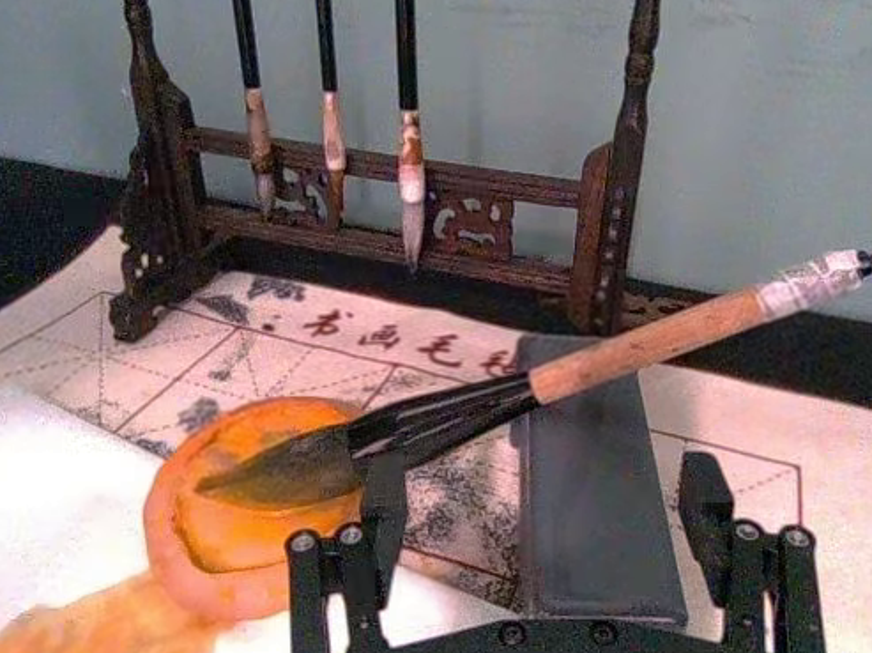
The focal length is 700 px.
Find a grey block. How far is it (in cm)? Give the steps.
Pixel: (596, 545)
Opposite edges: (521, 530), (661, 500)
Apparent span = sqrt((661 - 521)^2 + (530 - 500)^2) = 143 px
Physical span: about 4.4 cm
Depth = focal length * physical span / apparent span = 700 * 4.4 / 143 = 21.5 cm
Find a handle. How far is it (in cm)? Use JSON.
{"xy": [828, 276], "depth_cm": 21.5}
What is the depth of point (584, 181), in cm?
31.4
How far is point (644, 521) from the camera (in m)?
0.20
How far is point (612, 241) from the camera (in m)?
0.31
